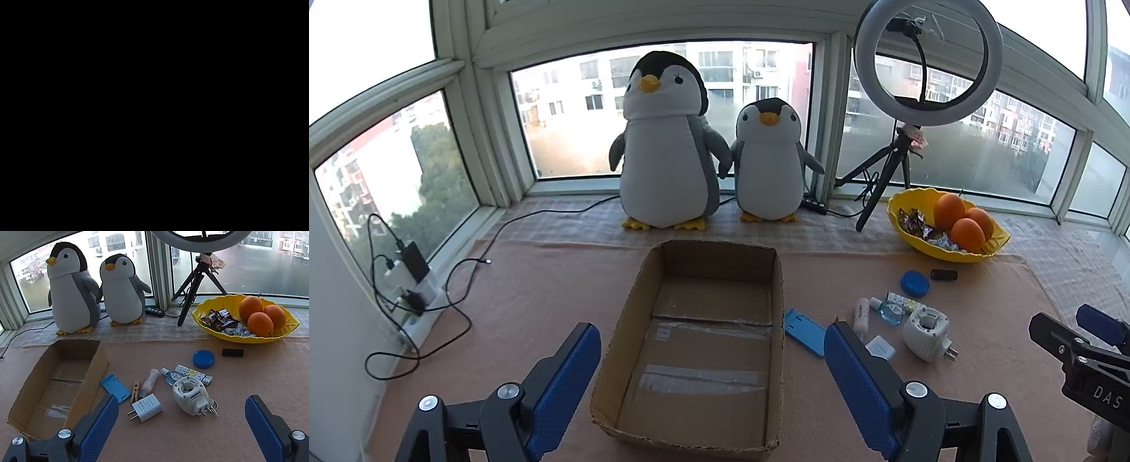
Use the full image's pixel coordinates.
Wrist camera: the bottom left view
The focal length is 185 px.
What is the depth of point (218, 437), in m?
0.29
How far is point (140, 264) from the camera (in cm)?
54.4
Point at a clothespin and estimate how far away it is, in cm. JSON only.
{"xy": [135, 390], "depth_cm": 35.8}
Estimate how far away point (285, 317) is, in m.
0.49
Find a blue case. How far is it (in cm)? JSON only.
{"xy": [116, 387], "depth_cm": 37.3}
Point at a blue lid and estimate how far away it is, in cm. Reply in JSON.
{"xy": [203, 358], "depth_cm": 41.2}
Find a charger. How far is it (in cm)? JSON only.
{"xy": [147, 406], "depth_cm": 31.7}
